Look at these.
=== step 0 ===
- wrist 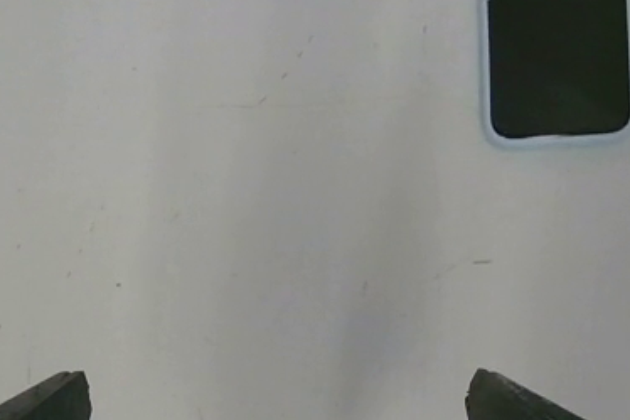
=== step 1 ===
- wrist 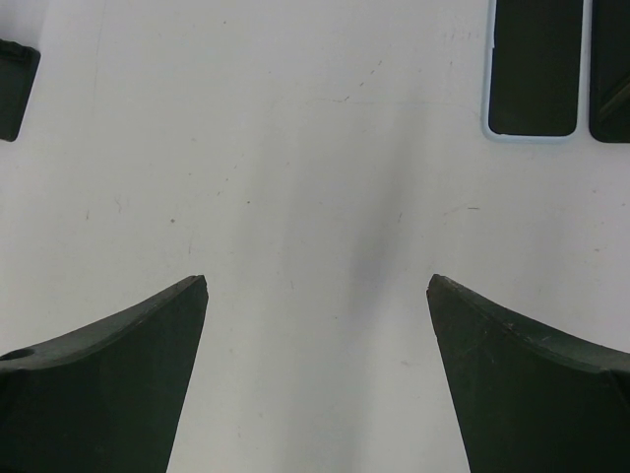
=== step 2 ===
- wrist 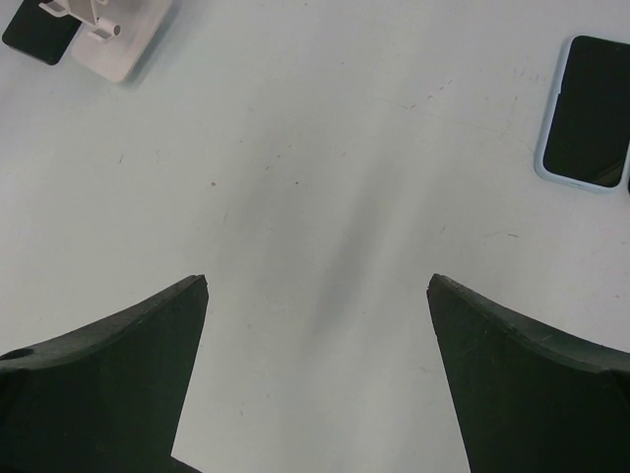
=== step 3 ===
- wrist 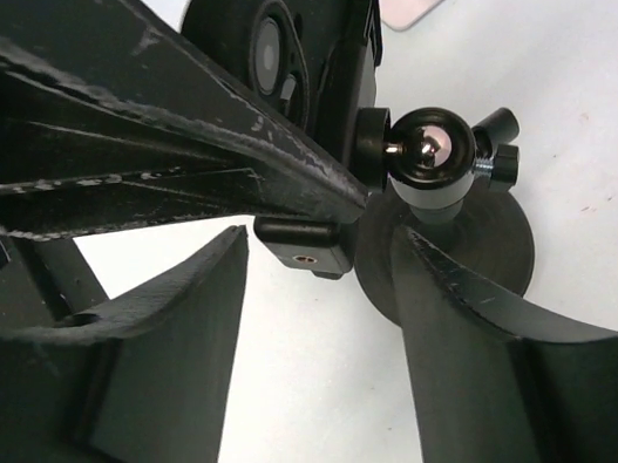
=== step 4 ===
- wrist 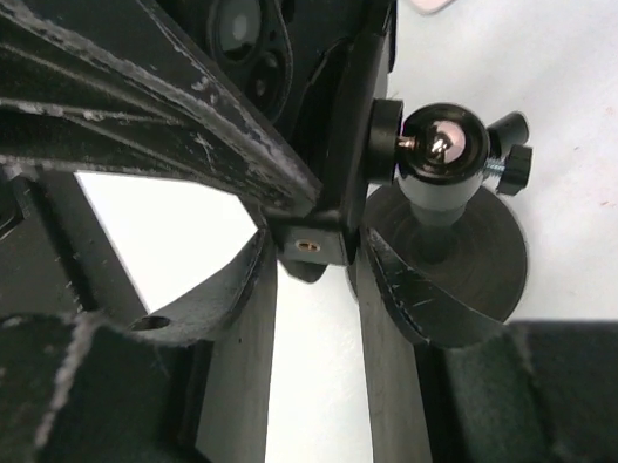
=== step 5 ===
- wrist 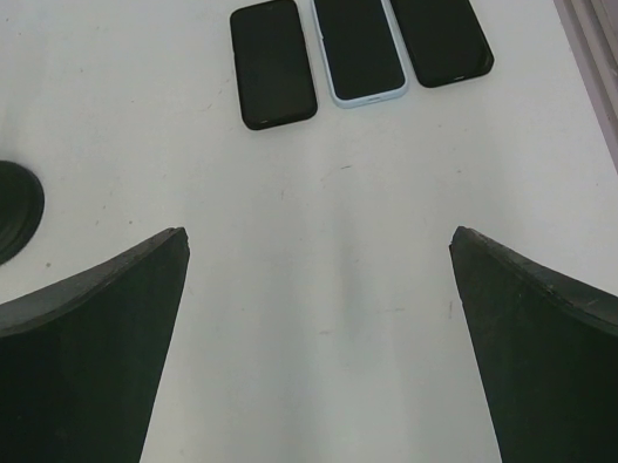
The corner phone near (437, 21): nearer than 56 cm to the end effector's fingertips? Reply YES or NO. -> YES.
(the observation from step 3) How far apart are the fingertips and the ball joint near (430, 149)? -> 4.5 cm.
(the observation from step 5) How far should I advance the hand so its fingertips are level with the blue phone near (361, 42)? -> 32.2 cm.
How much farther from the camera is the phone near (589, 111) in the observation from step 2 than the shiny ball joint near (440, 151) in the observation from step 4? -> 21.9 cm.
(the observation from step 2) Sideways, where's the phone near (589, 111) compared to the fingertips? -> Right 25.4 cm.
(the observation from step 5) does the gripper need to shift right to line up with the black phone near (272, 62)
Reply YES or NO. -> NO.
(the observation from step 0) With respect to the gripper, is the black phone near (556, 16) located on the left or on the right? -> Right.
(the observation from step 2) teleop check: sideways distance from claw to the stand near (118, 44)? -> Left 20.7 cm.
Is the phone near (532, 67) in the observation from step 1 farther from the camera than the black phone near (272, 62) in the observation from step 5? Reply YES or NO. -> NO.
